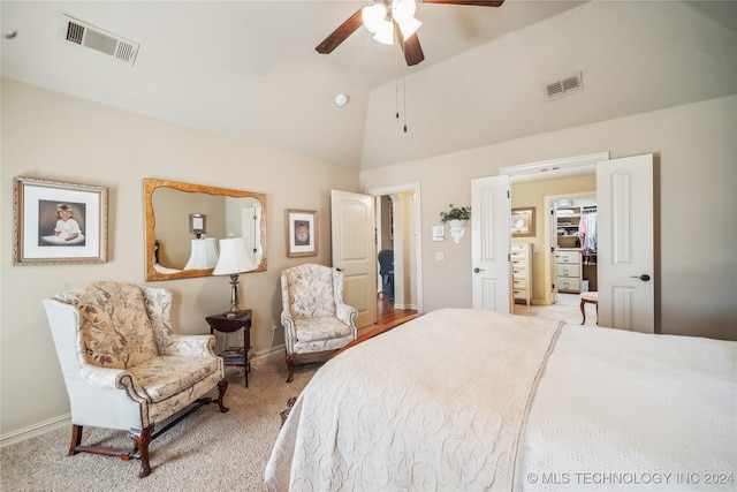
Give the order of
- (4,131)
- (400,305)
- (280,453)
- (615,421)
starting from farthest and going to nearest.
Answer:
(400,305)
(4,131)
(280,453)
(615,421)

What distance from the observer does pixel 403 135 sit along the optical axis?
3820 mm

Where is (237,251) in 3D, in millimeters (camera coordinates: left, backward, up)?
(1235, -2730, -54)

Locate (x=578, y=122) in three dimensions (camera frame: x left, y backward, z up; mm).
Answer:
(-2177, -2994, 1277)

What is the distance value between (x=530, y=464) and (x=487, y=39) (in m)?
3.15

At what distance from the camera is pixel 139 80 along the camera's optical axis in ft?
7.57

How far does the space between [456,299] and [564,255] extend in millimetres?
4441

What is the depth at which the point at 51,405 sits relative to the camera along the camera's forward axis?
208 centimetres

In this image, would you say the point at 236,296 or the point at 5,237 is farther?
the point at 236,296

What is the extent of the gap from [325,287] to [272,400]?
1.33 m

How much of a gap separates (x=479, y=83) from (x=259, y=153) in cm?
252

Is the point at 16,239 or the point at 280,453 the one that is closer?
the point at 280,453

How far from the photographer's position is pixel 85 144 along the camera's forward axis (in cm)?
224

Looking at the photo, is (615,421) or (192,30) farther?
(192,30)

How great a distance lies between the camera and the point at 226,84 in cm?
265

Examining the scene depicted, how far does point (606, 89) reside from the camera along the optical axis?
8.70ft

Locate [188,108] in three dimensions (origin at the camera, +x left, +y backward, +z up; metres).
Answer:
(1.66, -2.66, 1.26)

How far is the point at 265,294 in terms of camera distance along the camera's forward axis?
3402 millimetres

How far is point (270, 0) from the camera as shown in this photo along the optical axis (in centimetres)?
216

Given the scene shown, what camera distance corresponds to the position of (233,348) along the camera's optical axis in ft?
9.34

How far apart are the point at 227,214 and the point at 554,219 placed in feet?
19.2

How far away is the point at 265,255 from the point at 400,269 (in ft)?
9.98

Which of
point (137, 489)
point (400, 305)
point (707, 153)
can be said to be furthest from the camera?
point (400, 305)
